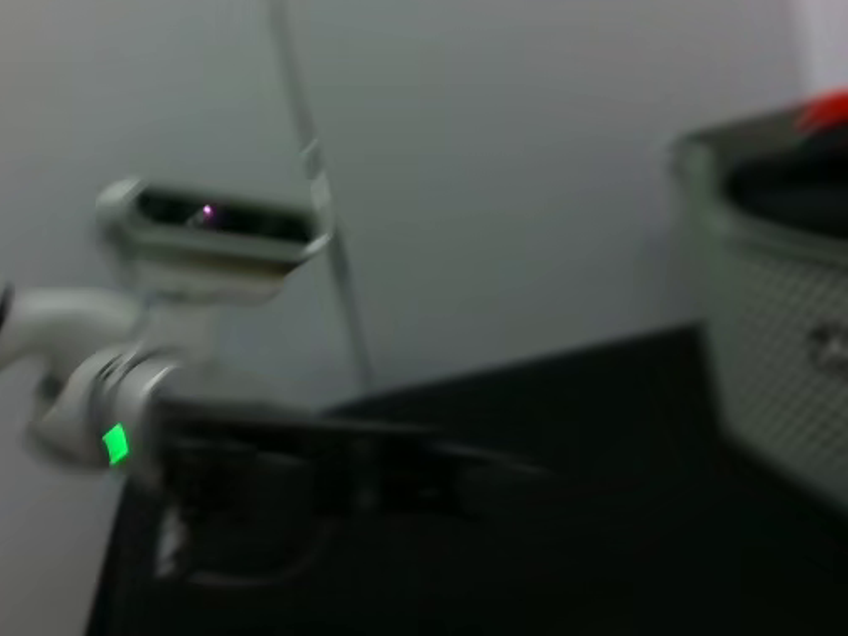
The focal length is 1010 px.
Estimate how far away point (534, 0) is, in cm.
74.5
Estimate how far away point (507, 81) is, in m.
0.753
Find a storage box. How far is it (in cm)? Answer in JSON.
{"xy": [783, 284], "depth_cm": 50.8}
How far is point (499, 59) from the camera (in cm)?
74.9
